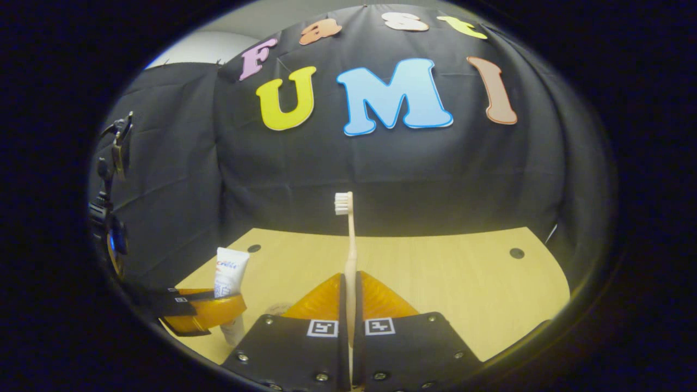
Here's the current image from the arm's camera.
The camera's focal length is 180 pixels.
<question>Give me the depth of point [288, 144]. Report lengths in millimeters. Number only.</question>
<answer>660</answer>
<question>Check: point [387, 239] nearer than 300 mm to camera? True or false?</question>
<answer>False.</answer>
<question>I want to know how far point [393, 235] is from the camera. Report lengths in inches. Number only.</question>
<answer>24.5</answer>
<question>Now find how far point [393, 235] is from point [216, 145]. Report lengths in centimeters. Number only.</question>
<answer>114.9</answer>
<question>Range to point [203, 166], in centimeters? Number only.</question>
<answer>71.7</answer>
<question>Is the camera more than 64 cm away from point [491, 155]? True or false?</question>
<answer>False.</answer>
